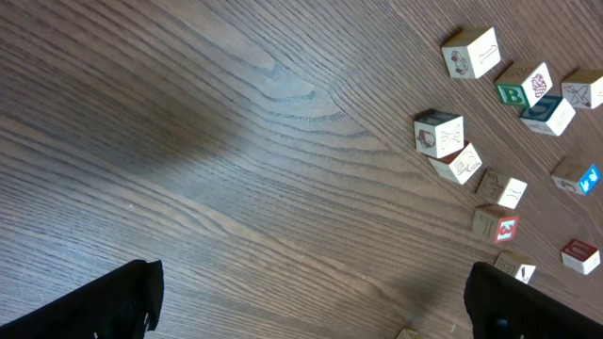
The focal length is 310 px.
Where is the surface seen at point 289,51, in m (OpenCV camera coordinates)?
(-0.010, -0.089, 0.229)

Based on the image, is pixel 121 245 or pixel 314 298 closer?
pixel 121 245

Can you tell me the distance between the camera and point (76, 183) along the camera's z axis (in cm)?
20.6

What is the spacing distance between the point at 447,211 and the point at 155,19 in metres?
0.33

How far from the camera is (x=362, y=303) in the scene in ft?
1.11

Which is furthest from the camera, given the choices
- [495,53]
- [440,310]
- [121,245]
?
[440,310]

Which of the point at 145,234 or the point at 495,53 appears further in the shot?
the point at 495,53

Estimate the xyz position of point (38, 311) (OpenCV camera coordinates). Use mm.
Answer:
(-58, 31, 66)

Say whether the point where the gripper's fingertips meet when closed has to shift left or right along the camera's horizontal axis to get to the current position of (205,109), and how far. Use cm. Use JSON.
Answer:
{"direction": "left", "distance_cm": 6.9}

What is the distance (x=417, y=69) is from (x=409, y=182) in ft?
0.36

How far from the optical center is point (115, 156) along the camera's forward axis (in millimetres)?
209

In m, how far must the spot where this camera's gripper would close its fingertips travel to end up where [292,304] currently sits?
0.23

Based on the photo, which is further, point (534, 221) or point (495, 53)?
point (534, 221)

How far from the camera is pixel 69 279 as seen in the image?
0.22 metres

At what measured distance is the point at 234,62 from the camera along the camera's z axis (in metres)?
0.22

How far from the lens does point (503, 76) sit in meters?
0.30

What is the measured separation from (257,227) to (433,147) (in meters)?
0.17

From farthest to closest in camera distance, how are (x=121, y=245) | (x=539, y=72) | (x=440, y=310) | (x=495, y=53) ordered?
1. (x=440, y=310)
2. (x=539, y=72)
3. (x=495, y=53)
4. (x=121, y=245)

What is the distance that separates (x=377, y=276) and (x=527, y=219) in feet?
0.77

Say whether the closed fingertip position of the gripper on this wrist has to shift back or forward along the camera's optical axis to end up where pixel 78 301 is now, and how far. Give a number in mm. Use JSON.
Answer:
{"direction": "back", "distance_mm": 25}

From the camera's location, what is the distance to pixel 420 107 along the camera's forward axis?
0.943 feet

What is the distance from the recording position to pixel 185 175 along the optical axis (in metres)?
0.23

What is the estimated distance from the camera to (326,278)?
310 mm

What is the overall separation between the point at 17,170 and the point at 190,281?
143 millimetres

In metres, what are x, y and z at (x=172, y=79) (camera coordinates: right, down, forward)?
(-0.089, -0.062, 0.207)

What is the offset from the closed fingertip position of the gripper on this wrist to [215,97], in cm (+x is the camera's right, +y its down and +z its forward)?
(-6.2, -8.6, 12.5)

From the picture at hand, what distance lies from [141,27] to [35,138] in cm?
9.7
